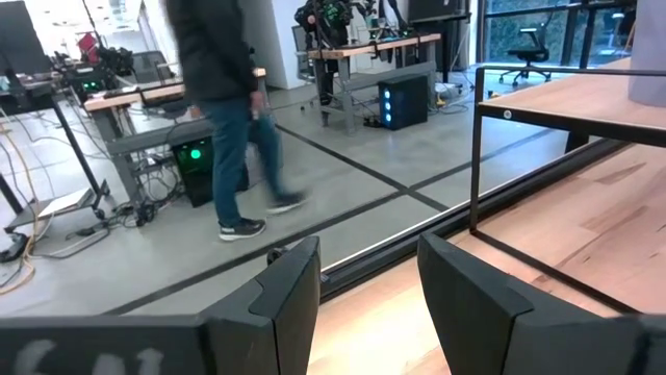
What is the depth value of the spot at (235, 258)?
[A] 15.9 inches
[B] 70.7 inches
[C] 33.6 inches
[B] 70.7 inches

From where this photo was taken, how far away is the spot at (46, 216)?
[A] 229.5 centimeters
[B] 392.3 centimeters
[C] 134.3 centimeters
[A] 229.5 centimeters

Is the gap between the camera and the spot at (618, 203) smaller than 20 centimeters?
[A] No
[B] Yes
[A] No

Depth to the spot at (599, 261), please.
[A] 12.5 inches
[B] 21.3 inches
[A] 12.5 inches

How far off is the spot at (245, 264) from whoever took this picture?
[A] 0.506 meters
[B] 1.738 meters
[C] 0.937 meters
[B] 1.738 meters

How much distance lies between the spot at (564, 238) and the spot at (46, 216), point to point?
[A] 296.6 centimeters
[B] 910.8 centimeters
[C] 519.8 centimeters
[A] 296.6 centimeters

